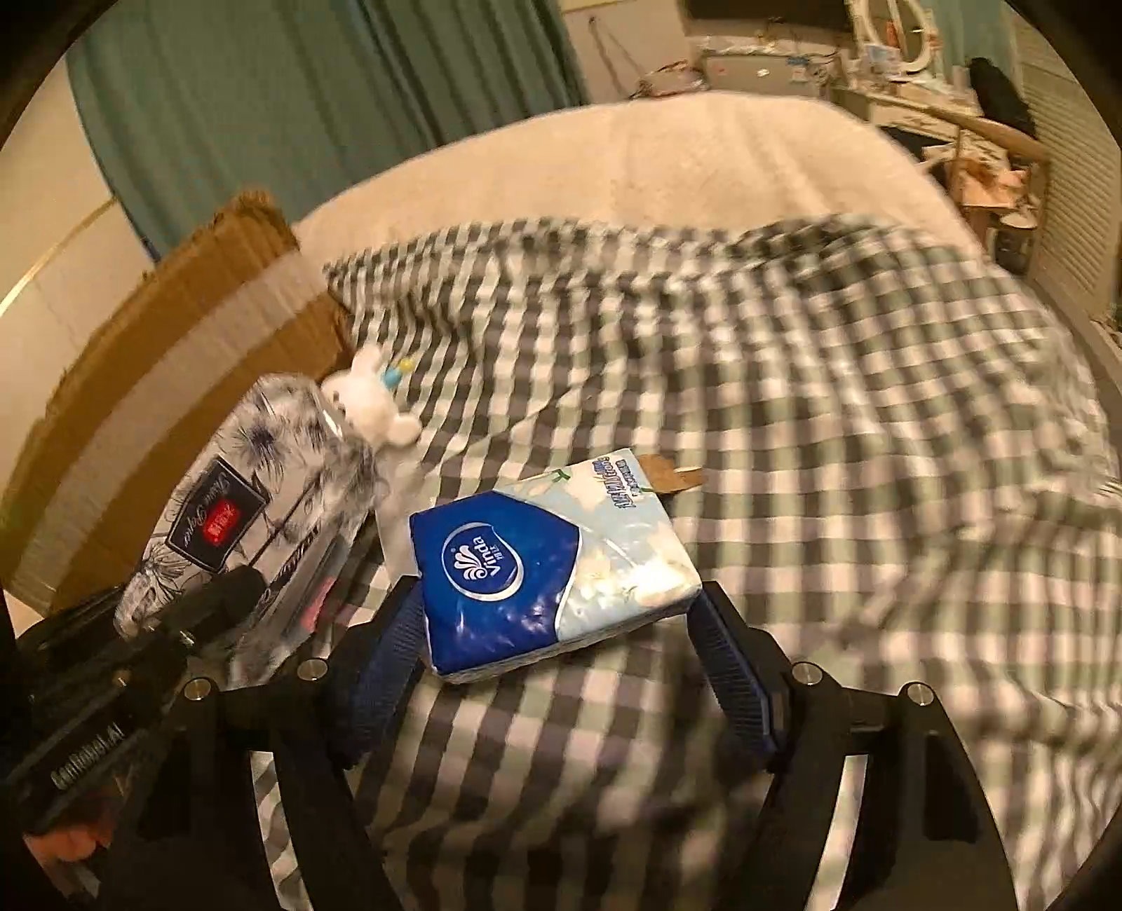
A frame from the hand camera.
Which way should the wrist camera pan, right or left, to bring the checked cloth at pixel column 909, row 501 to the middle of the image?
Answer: Right.
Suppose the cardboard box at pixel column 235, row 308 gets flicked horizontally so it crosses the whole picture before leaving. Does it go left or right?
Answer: Right.
